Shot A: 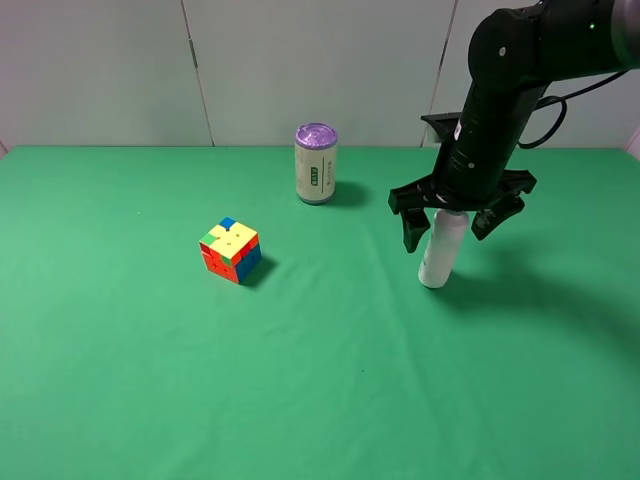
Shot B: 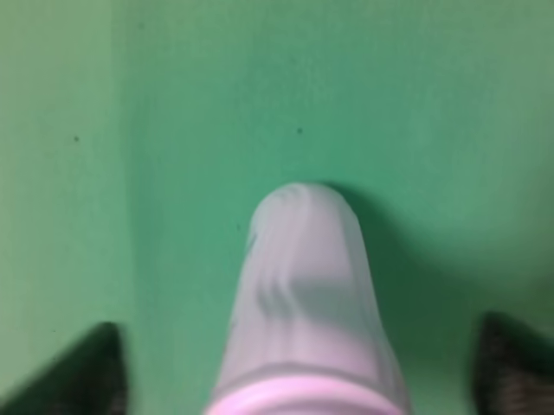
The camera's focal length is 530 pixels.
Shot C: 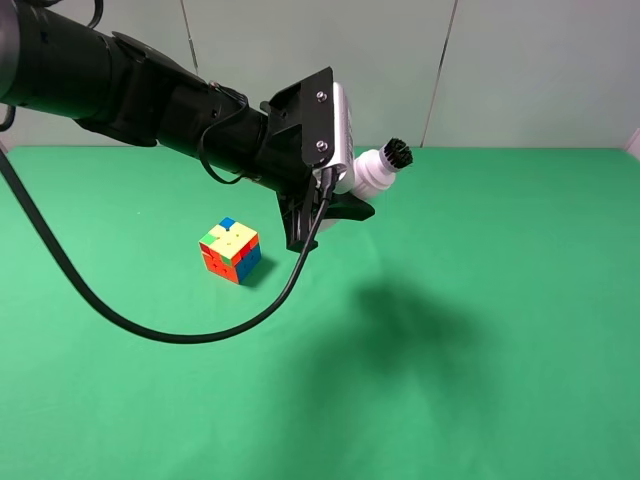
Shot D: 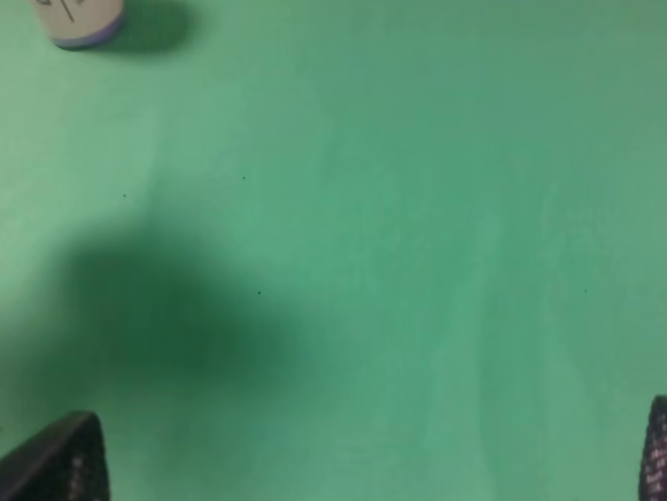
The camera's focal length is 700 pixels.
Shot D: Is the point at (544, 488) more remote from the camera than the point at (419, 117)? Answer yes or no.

no

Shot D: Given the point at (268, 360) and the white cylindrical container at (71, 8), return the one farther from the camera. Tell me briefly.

The white cylindrical container at (71, 8), I'd say.

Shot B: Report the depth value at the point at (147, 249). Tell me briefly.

0.205 m from the camera.

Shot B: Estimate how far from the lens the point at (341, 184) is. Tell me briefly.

Roughly 0.197 m from the viewpoint.

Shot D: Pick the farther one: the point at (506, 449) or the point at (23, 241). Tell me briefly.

The point at (23, 241) is further away.

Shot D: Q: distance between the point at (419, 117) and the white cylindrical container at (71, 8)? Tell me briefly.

Around 0.262 m, point to point.

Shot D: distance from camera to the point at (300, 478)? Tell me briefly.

Approximately 0.356 m.

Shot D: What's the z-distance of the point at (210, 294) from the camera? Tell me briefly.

The camera is 0.417 m from the point at (210, 294).

